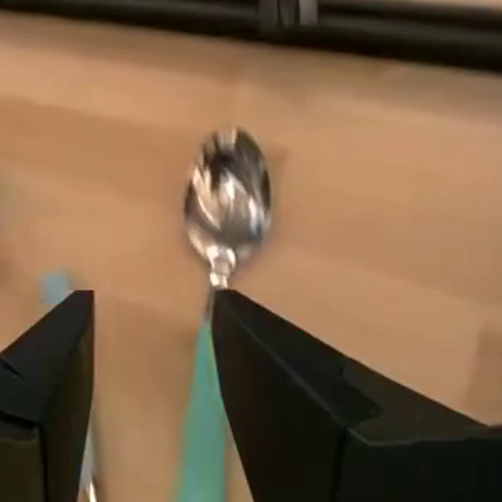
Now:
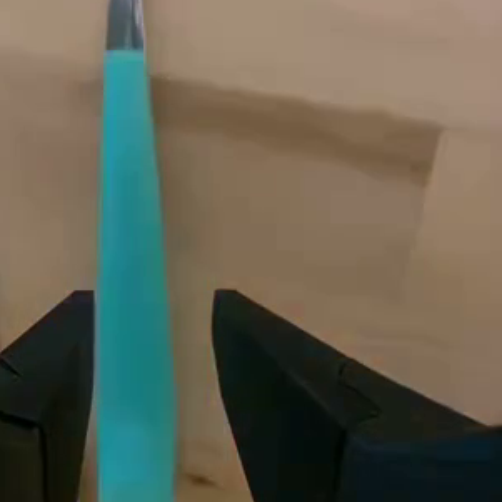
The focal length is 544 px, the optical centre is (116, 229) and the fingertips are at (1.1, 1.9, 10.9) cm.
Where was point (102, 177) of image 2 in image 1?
[189, 393]
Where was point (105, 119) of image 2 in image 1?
[196, 360]
